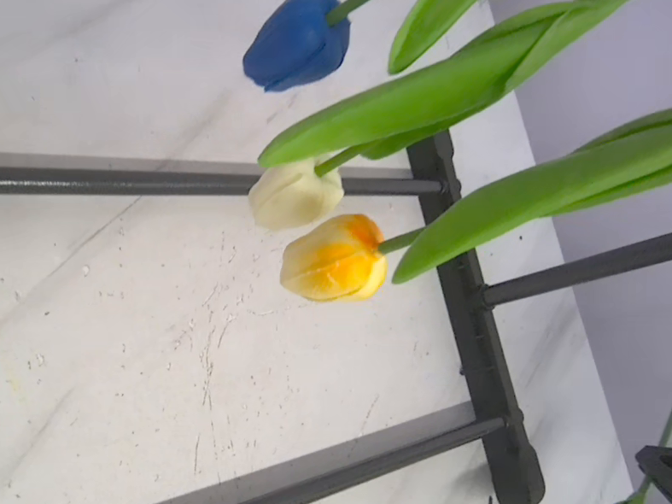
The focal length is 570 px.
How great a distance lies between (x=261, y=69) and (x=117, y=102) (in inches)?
5.39

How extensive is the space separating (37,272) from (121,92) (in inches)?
4.94

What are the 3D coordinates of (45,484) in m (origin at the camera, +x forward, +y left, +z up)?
(0.246, 0.140, -0.106)

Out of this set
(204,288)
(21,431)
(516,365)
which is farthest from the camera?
(516,365)

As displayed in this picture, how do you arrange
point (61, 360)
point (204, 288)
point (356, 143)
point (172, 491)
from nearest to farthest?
1. point (356, 143)
2. point (61, 360)
3. point (172, 491)
4. point (204, 288)

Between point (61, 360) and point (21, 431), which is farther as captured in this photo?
point (61, 360)

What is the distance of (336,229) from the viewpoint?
232 millimetres

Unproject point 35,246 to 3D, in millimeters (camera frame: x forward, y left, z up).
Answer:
(277, 158, 4)

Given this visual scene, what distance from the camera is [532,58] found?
0.210 metres

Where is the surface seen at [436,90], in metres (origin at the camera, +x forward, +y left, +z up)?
(0.212, -0.029, 0.049)

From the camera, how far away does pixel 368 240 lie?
0.232 metres

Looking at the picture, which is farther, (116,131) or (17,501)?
(116,131)

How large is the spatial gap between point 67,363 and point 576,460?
1.641 feet

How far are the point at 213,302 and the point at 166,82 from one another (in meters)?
0.139

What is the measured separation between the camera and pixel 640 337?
0.713m

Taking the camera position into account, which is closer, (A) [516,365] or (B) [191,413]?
(B) [191,413]

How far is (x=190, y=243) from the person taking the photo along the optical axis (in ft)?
1.151

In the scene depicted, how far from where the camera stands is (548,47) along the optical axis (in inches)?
8.32

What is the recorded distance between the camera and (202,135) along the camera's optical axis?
15.04 inches

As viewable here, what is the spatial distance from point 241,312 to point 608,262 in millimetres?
252

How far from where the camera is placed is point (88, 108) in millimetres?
324

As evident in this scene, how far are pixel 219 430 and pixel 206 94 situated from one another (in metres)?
0.211

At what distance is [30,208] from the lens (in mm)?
281
